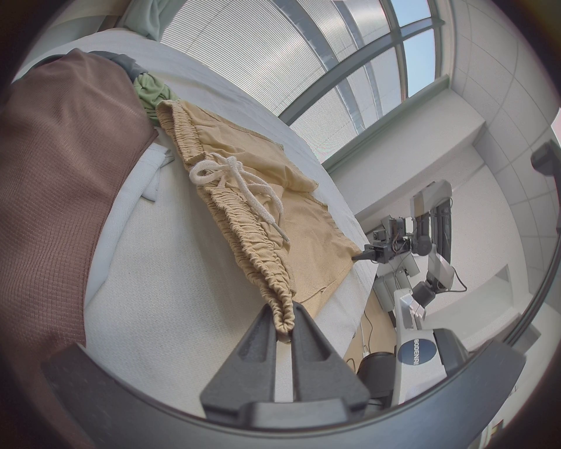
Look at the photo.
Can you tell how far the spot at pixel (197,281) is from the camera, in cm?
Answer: 12.4cm.
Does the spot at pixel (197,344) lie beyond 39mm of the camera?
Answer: Yes.
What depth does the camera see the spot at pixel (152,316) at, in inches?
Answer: 3.2in.
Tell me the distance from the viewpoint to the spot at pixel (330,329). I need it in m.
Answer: 0.225m.
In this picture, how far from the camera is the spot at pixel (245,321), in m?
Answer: 0.137m.
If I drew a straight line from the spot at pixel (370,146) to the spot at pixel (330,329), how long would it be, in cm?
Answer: 238.5cm.
